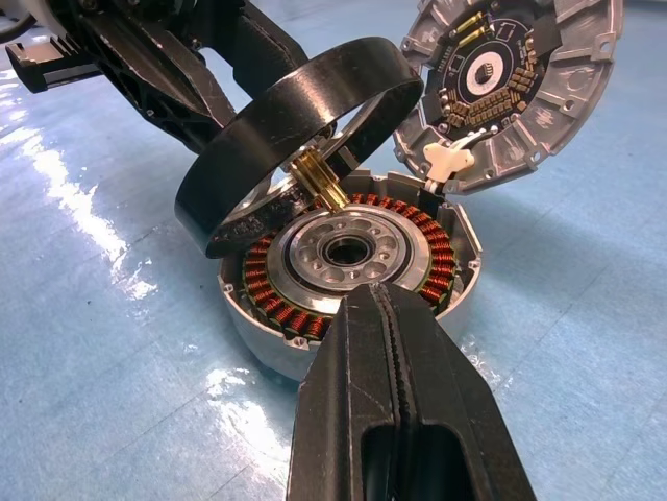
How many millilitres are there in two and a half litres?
There are 2500 millilitres in two and a half litres.
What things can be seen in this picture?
There is an opened motor with copper coils, a black ring held by a dark gripper, a round cover with a circuit board, and a shiny blue surface.
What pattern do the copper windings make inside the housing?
They form a ring of evenly spaced coils around the centre.
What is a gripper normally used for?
It is used to grasp, hold and move objects.
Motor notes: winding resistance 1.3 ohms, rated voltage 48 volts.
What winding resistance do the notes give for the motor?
The notes give a winding resistance of 1.3 ohms.
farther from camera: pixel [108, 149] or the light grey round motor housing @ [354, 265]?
Pixel [108, 149]
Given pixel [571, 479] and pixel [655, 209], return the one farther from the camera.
Pixel [655, 209]
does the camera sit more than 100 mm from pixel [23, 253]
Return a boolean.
True
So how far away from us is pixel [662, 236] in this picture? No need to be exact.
195 mm
